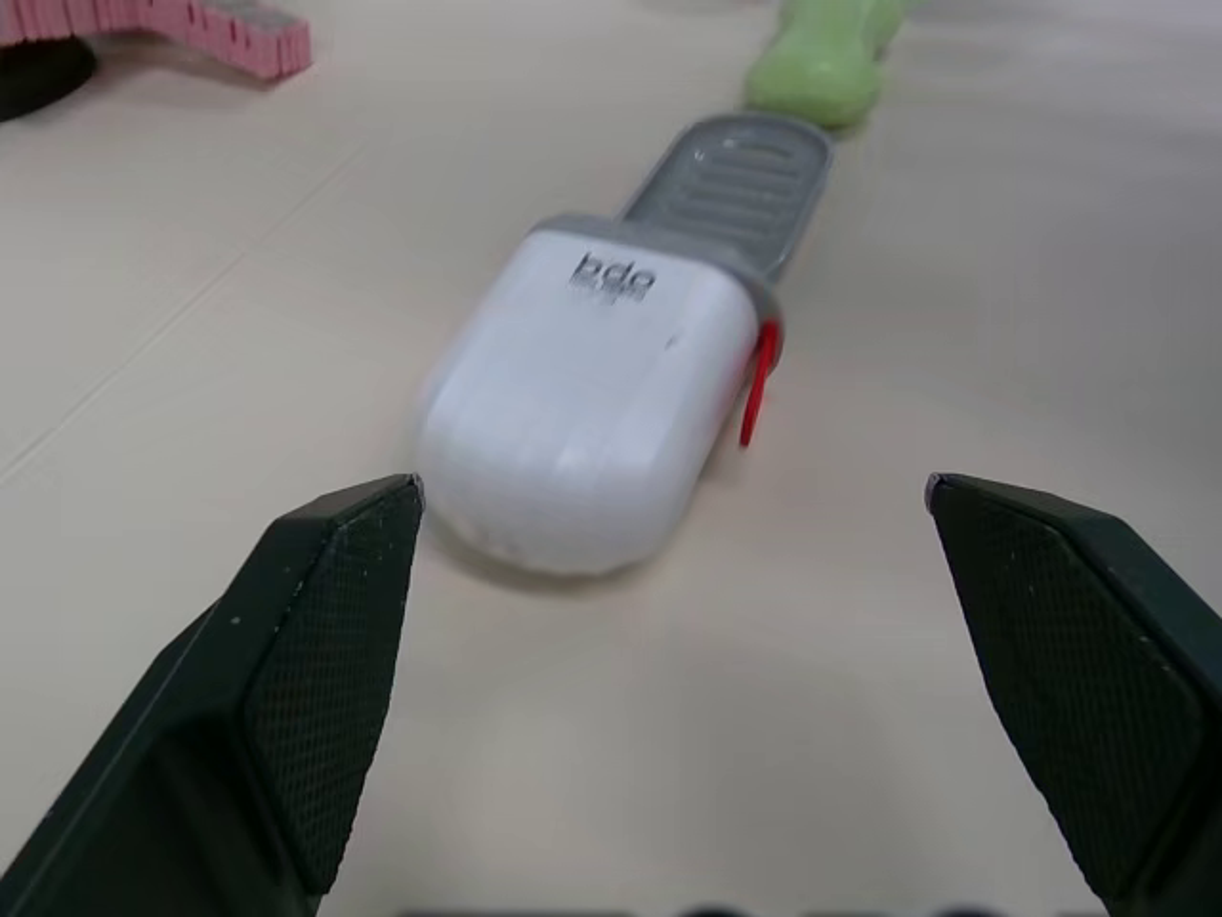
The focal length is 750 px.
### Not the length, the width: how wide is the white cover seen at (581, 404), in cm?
Approximately 6.2cm.

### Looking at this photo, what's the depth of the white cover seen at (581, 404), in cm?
I'd say 15.7cm.

